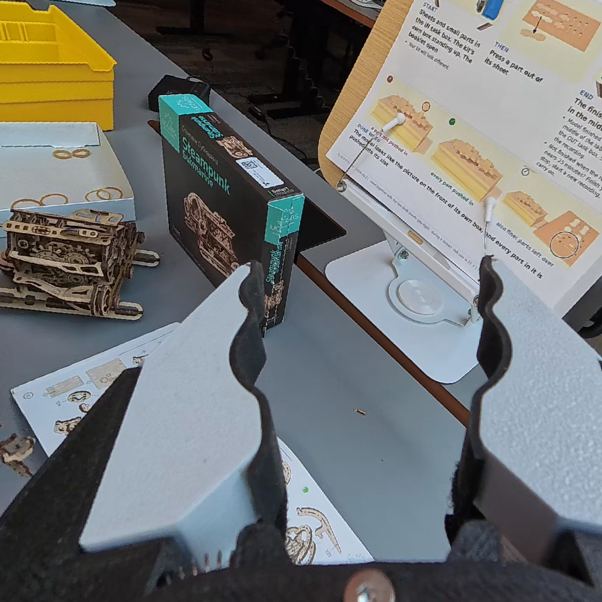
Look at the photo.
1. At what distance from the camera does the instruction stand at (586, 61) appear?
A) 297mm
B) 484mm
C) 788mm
A
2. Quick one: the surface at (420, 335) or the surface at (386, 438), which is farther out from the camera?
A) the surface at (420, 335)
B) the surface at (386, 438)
A
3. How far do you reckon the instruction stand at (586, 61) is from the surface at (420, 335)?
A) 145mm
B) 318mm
B
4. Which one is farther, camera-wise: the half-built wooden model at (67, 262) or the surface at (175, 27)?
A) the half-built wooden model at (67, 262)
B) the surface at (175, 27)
B
